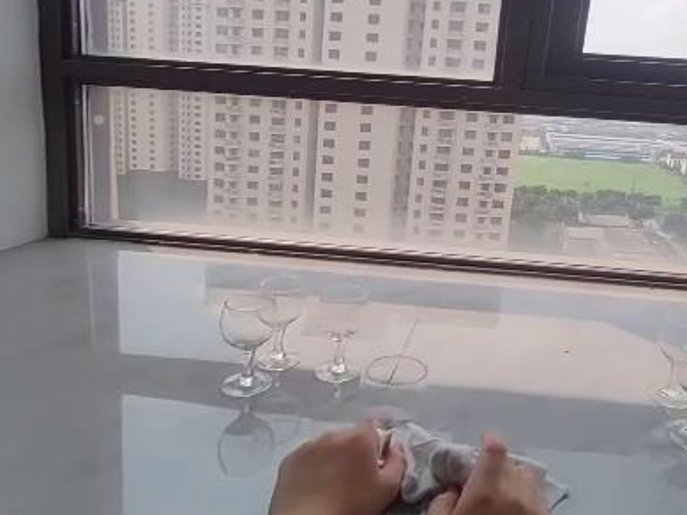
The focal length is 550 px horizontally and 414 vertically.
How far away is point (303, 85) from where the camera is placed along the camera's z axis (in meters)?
1.256

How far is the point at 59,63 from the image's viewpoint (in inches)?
44.30

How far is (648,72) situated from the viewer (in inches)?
38.92

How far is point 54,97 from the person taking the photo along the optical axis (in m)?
1.181

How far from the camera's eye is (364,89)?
1.194 metres

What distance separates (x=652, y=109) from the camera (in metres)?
1.020

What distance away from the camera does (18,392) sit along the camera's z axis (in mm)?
760

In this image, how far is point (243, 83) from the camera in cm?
134.4

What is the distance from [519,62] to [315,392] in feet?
2.398

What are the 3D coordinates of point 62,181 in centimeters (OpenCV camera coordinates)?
(-56.4, -22.3, 128.9)

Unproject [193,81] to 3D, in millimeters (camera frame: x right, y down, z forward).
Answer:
(-374, -582, 1406)

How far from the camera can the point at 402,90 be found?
1.148 m

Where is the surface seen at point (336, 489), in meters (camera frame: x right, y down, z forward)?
(0.003, 0.228, 0.494)
